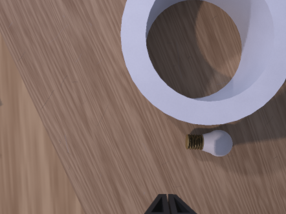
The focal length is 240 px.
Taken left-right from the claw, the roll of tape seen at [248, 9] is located fifty-seven millimetres to the right.
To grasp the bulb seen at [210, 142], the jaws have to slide right.
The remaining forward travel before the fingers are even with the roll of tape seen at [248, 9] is fifty-one millimetres.
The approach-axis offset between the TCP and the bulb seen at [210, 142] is fifty-six millimetres.
